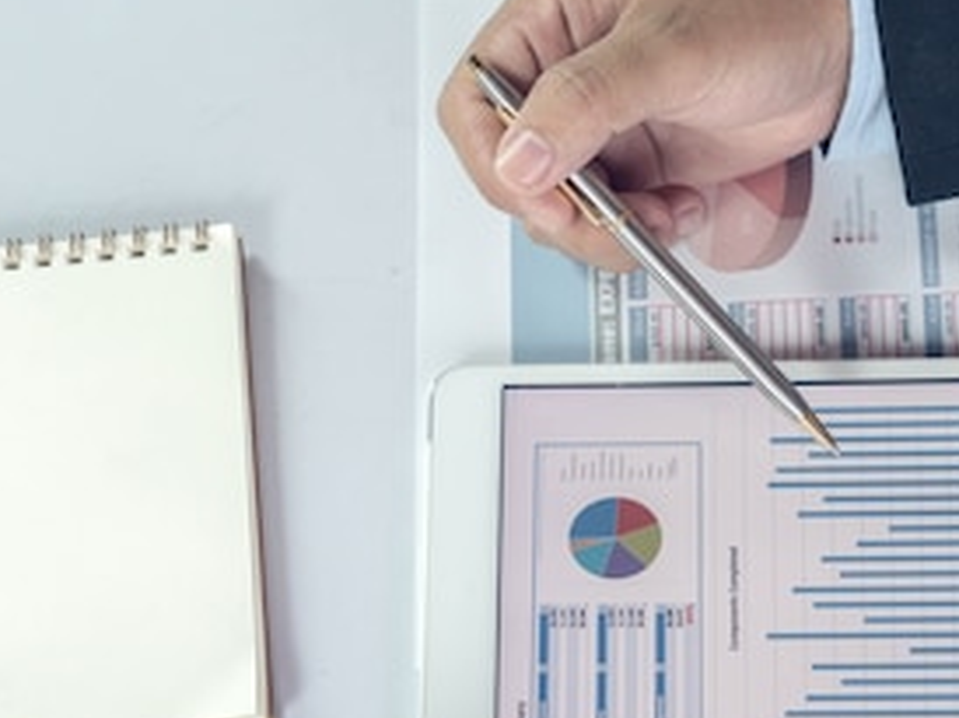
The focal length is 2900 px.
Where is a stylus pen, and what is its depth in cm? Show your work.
Position in the image: (666, 271)
Edges: (470, 54), (838, 450)
Apparent size = √((838 − 470)² + (450 − 54)²) = 541 px
True size ≈ 13.5 cm
Depth = focal length × true size ÷ apparent size = 2900 × 13.5 ÷ 541 = 72.4 cm
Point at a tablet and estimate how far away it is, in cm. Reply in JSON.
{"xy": [820, 597], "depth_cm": 73.5}
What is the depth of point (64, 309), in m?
0.756
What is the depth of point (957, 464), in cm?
74.1
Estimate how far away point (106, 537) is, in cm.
74.1
